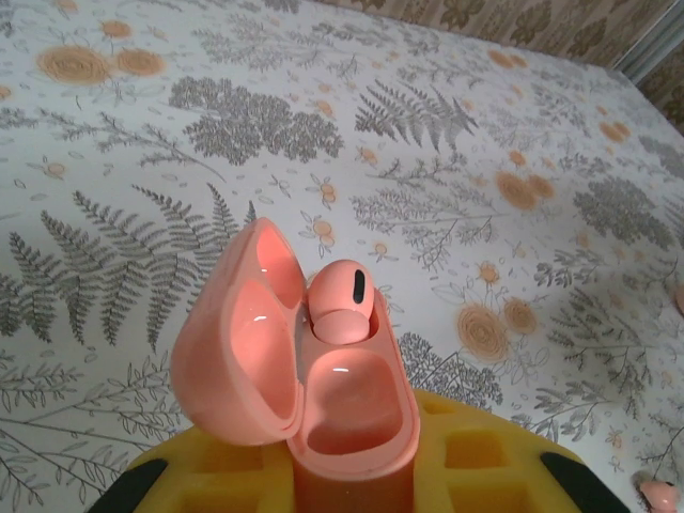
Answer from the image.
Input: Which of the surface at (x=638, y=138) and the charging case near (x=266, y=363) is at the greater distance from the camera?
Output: surface at (x=638, y=138)
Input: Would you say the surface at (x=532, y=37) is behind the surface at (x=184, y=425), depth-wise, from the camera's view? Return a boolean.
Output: True
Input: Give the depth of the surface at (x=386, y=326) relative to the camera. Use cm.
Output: 9
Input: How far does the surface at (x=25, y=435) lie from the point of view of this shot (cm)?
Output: 16
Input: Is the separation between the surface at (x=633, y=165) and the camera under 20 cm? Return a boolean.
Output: False
